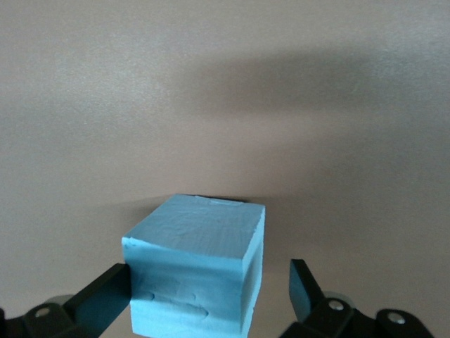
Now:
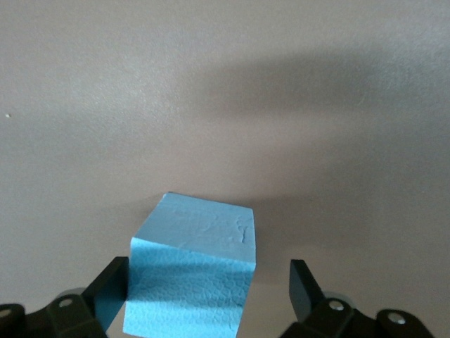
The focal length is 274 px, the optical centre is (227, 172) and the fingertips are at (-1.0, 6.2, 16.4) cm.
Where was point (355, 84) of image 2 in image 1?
[349, 83]
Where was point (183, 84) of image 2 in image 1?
[179, 78]
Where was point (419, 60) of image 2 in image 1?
[413, 50]
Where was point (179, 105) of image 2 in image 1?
[175, 101]
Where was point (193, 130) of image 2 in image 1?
[191, 127]
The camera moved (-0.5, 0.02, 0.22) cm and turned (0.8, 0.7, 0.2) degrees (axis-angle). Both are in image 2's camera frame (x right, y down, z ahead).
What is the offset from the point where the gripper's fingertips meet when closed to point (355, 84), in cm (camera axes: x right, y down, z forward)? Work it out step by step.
Same point in image 1: (349, 83)
Lens distortion: small
With the camera's turn undone = (349, 83) rotated by (-0.8, -0.7, -0.2) degrees = (344, 87)
Shift in x = 344 − 355 = -11 px
Pixels from centre = 344 − 227 = 117 px
Depth = (focal length × move right − pixels from centre × move ahead) ÷ shift = (274 × (-0.5) − 117 × 0.22) ÷ (-11) = (-137 − 25.74) ÷ (-11) = -162.74 ÷ (-11) = 14.8 cm
Right of the camera = (x − centre x) × depth ÷ focal length = (355 − 227) × 14.8 ÷ 274 = 6.9 cm
Down from the camera = (y − centre y) × depth ÷ focal length = (84 − 172) × 14.8 ÷ 274 = -4.8 cm
Offset = (right, down, depth) − fingertips = (6.9, -4.8, 14.8) − (-1.0, 6.2, 16.4) = (7.9, -11.0, -1.6) cm
If I closed now, would that point be between the fingertips? no
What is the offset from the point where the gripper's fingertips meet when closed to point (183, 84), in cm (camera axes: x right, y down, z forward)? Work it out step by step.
Same point in image 1: (179, 78)
Lens distortion: small
With the camera's turn undone = (179, 78) rotated by (-0.8, -0.7, -0.2) degrees = (175, 82)
Shift in x = 175 − 183 = -8 px, too small to triangulate
Depth by eye ≈ 15.8 cm
Right of the camera = (x − centre x) × depth ÷ focal length = (183 − 227) × 15.8 ÷ 274 = -2.5 cm
Down from the camera = (y − centre y) × depth ÷ focal length = (84 − 172) × 15.8 ÷ 274 = -5.1 cm
Offset = (right, down, depth) − fingertips = (-2.5, -5.1, 15.8) − (-1.0, 6.2, 16.4) = (-1.5, -11.3, -0.6) cm
If I closed now, would that point be between the fingertips? no
